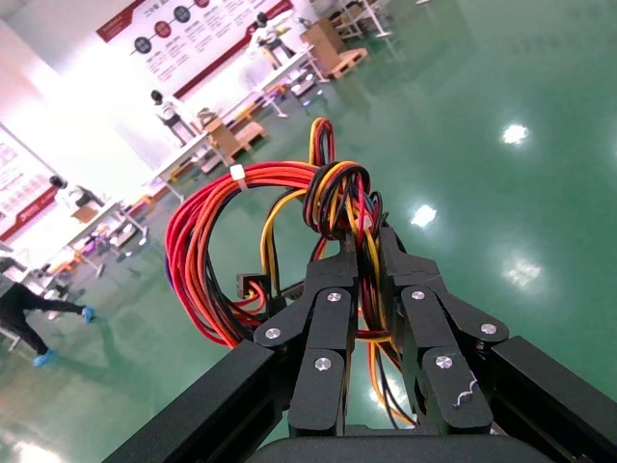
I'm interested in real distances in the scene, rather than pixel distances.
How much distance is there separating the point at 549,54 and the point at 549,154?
1.313 metres

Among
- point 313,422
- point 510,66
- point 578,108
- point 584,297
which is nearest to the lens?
point 313,422

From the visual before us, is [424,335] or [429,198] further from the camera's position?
[429,198]

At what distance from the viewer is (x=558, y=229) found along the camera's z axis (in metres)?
1.927

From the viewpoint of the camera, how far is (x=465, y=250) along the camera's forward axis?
2239 millimetres

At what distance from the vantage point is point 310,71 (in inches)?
289.72

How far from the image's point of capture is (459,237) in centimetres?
233.7

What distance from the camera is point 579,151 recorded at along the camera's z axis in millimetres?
2216

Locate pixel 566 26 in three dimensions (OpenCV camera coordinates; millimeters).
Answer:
(2118, -1686, 3294)

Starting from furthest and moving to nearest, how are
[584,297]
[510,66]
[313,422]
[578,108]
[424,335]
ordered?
[510,66]
[578,108]
[584,297]
[424,335]
[313,422]

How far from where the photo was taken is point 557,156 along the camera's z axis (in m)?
2.299

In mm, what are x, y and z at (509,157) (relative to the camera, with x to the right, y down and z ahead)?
(1273, -467, 2570)

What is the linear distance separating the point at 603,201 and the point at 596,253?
0.336 m

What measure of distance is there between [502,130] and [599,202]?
1102mm

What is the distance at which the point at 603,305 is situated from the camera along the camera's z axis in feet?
5.078

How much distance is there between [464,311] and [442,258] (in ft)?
7.626

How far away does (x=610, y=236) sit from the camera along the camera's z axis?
1734 millimetres

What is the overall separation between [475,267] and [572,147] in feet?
3.113

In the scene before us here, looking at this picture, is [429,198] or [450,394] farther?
[429,198]

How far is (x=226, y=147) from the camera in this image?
21.696 ft

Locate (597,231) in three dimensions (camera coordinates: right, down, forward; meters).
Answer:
(1.304, -0.002, 1.796)

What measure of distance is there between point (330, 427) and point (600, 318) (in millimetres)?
1850

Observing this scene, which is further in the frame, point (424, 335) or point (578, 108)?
point (578, 108)
